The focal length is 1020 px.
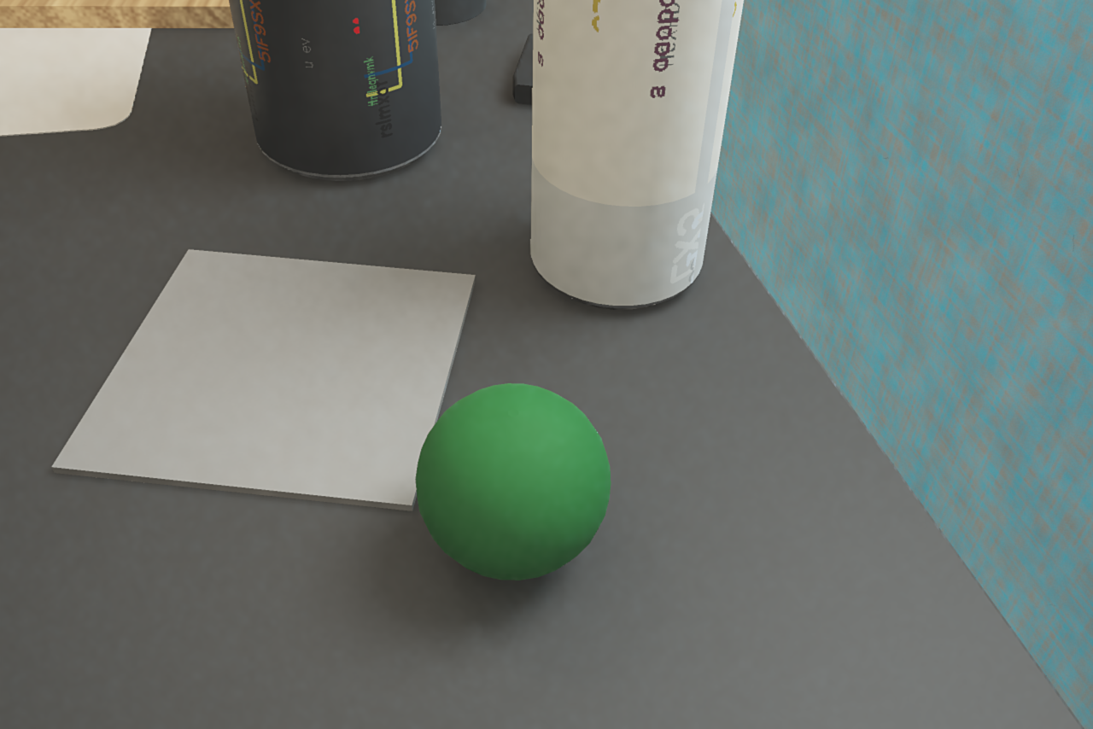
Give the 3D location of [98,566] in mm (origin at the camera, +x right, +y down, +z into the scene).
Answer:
(-102, 46, 231)

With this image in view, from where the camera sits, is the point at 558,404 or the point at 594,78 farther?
the point at 594,78

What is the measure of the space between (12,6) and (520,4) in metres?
0.21

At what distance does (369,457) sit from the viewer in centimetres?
25.4

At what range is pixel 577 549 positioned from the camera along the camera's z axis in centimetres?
21.5

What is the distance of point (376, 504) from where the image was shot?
0.801 feet

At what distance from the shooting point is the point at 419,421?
0.26 metres

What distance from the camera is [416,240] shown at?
0.32 metres

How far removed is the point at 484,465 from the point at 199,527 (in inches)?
3.15

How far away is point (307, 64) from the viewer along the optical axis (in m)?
0.32

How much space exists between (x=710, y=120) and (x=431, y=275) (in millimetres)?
96

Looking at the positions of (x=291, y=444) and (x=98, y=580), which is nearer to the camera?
(x=98, y=580)

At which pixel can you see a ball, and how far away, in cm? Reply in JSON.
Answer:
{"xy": [513, 481], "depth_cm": 20.3}

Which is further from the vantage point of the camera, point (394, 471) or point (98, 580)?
point (394, 471)

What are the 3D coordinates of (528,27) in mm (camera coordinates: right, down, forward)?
(-8, -145, 438)

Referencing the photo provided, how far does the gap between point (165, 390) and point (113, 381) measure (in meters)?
0.01

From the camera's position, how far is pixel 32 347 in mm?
284

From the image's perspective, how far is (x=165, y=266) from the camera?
1.023 ft
